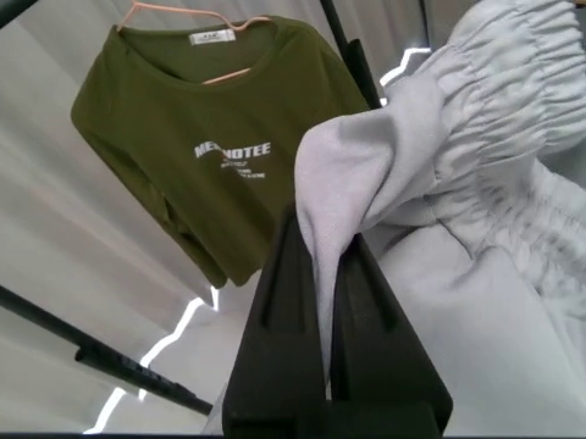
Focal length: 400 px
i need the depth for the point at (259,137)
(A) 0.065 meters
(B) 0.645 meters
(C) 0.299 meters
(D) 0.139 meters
(B)

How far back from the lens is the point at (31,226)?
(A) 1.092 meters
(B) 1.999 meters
(A)

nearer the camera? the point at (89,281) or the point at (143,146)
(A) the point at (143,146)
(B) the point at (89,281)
(A)

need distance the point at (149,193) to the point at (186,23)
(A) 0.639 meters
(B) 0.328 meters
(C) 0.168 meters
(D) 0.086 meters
(B)

